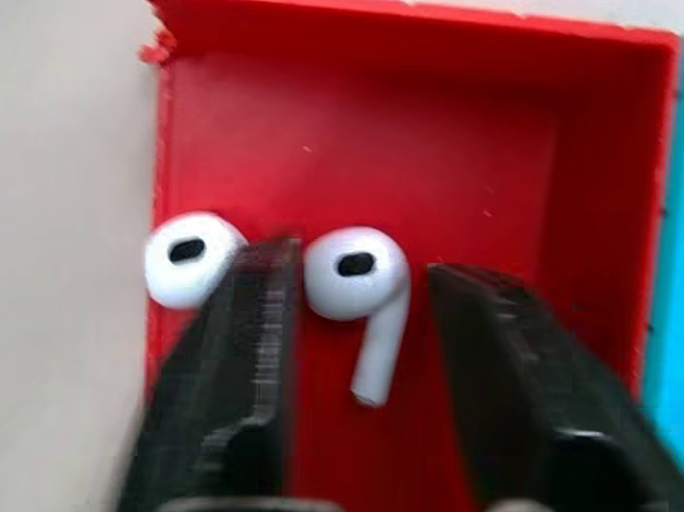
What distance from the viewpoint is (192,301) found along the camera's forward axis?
93 mm

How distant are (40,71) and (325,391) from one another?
73 millimetres

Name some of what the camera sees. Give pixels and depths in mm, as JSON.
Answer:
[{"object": "earbuds", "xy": [358, 281], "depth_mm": 97}, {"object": "blue-and-red tray", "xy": [361, 103], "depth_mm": 103}]

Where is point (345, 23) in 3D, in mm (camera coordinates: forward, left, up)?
(77, 0, 31)

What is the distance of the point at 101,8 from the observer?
0.315ft

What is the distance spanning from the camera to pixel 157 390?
0.206ft

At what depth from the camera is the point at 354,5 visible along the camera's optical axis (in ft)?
0.235

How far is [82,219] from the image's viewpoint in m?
0.099

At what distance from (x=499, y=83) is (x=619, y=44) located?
1.06 inches

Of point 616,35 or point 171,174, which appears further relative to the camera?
point 171,174

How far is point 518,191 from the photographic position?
0.352ft

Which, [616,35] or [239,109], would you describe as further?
[239,109]

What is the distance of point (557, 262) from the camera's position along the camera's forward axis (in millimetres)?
104

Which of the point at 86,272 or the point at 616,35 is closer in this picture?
the point at 616,35

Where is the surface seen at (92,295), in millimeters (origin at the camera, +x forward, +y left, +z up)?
(100, 42, -7)

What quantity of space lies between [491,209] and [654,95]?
0.111 ft

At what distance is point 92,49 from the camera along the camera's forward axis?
0.096 meters

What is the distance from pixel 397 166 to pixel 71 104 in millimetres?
56
